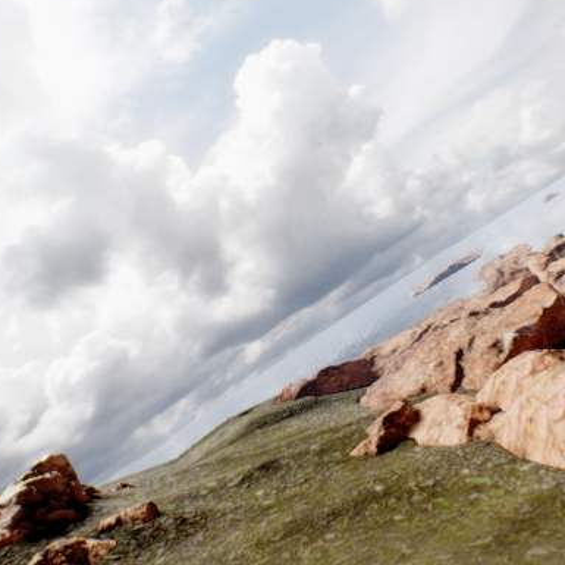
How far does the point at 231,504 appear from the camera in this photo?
4730cm

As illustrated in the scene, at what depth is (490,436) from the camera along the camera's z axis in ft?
142

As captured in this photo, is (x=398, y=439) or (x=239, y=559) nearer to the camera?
(x=239, y=559)

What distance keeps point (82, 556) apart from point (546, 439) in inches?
1509

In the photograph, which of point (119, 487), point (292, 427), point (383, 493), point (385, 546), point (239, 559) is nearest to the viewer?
point (385, 546)

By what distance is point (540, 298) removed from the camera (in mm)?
77242

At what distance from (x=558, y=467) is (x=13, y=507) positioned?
47695mm

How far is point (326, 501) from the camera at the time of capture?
40.2 meters

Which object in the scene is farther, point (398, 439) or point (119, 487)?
point (119, 487)

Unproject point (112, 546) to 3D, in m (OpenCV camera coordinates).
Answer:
(-14.35, 22.54, 42.11)

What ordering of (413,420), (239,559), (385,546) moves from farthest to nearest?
(413,420) → (239,559) → (385,546)

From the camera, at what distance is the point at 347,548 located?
102 feet

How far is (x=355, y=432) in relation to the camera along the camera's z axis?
63642mm

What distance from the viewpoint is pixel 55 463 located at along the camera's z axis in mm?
61578

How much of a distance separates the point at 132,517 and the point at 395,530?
85.1ft

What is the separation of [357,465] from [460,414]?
12085mm

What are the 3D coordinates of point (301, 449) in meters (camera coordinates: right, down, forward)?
(2.74, 21.86, 62.44)

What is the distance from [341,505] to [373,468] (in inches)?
363

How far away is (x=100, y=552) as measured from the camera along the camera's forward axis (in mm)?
41563

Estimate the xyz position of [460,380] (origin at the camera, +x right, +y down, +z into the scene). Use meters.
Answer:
(26.98, 14.85, 70.17)

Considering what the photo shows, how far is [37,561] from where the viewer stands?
130 feet

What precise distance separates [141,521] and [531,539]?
34236 mm

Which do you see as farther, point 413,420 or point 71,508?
point 413,420
